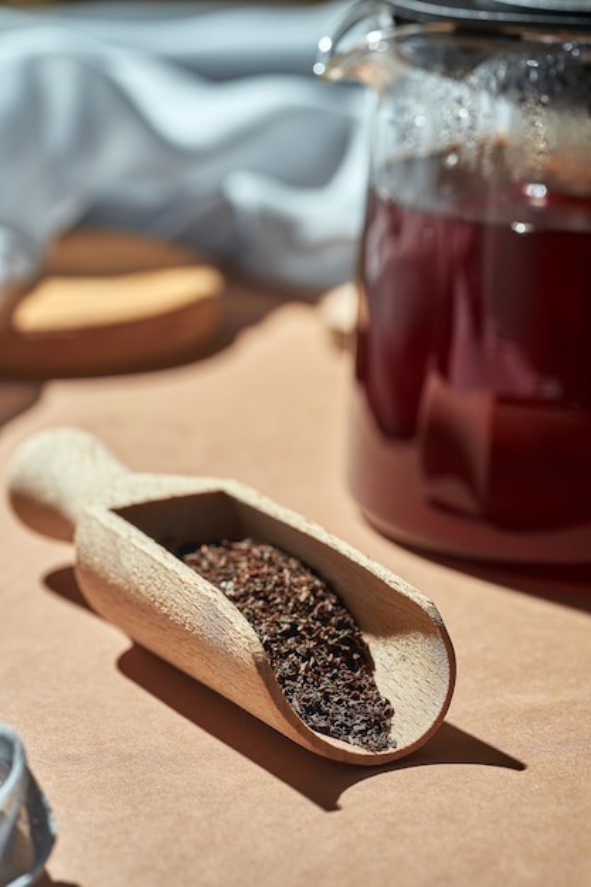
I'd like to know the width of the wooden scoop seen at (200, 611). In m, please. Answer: roughly 0.032 m
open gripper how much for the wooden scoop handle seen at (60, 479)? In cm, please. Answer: roughly 2.1 cm
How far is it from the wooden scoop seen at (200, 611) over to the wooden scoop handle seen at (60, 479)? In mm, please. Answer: roughly 66 mm
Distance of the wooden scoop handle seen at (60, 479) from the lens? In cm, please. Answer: roughly 39.6 cm
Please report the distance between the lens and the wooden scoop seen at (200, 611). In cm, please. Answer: roughly 34.0 cm
